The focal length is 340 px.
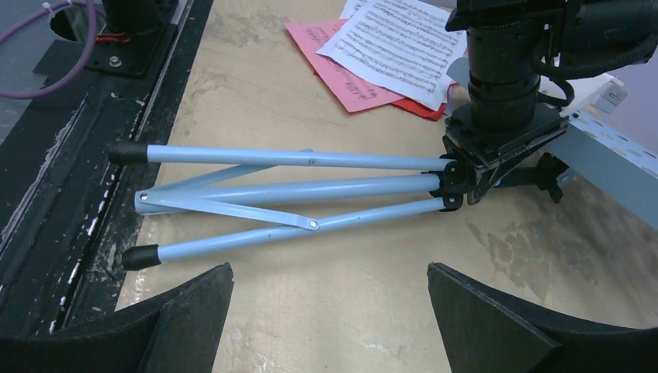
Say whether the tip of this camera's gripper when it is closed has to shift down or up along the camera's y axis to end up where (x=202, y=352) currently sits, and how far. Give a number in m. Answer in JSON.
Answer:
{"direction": "down", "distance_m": 0.017}

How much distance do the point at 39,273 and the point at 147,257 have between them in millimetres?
109

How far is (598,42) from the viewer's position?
9.10 inches

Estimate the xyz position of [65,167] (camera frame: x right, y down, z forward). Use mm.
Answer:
(-277, -24, 342)

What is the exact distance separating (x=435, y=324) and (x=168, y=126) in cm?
37.5

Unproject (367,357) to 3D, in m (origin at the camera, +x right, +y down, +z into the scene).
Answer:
(0.030, 0.152, 0.307)

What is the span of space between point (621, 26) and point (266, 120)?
0.356 m

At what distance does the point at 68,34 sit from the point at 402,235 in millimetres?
504

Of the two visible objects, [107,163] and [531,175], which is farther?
[531,175]

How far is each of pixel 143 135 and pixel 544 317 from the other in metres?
0.424

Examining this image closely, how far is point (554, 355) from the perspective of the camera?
0.064 meters

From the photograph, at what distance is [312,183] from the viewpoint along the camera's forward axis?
32.7cm

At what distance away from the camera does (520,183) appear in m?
0.422

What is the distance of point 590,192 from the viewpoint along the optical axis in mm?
494

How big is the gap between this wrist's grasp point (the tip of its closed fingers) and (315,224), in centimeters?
16.4

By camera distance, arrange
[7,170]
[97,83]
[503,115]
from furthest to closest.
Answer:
[97,83] > [7,170] > [503,115]

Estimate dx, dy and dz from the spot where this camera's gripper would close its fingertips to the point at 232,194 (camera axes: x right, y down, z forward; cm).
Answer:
(-9.0, -3.2, 15.6)

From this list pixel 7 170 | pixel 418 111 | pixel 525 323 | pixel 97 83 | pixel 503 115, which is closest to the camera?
pixel 525 323

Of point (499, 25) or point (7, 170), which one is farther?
point (7, 170)

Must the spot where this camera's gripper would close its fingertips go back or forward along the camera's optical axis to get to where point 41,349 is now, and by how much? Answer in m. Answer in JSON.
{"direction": "back", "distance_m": 0.096}

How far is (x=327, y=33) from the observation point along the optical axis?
0.569m

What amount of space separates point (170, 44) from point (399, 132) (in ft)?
1.157

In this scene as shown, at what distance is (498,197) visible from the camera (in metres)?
0.450

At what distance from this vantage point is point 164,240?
0.325 meters

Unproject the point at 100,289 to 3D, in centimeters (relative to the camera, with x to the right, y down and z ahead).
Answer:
(-21.1, 8.9, 29.9)

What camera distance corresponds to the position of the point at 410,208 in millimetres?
345

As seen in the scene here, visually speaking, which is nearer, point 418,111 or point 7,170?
point 7,170
